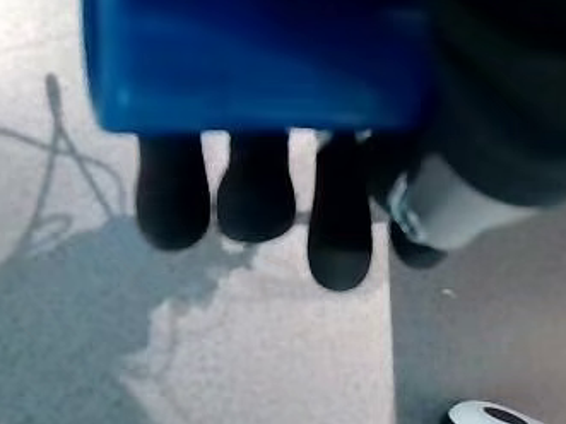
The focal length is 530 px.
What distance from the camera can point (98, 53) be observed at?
0.241 feet

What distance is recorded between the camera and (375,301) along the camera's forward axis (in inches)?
19.90

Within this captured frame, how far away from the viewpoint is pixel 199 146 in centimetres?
12.7

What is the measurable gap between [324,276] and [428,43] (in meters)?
0.061

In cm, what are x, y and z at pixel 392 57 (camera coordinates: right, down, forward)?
(1.6, -2.2, 8.2)

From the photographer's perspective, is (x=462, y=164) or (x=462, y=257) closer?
(x=462, y=164)

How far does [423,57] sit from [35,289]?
0.369 meters

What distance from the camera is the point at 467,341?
54.9cm

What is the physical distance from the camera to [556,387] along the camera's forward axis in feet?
1.971

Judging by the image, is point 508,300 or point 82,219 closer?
point 82,219

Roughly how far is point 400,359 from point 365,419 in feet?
0.229

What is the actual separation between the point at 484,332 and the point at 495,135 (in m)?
0.539

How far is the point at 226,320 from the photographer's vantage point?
447 mm

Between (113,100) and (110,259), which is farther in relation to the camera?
(110,259)

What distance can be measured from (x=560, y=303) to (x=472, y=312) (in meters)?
0.130

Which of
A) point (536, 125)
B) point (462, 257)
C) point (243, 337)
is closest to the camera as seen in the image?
point (536, 125)

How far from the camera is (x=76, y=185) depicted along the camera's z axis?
15.66 inches

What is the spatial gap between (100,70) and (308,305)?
0.420 m

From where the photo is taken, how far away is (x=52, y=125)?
39.1cm

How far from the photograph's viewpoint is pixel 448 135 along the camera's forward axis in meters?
0.083

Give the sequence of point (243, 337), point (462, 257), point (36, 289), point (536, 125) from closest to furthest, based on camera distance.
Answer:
1. point (536, 125)
2. point (36, 289)
3. point (243, 337)
4. point (462, 257)

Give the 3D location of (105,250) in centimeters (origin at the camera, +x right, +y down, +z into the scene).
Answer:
(-13.0, 3.0, 40.6)

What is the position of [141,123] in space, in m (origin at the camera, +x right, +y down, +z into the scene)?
(-0.019, -0.012, 0.077)
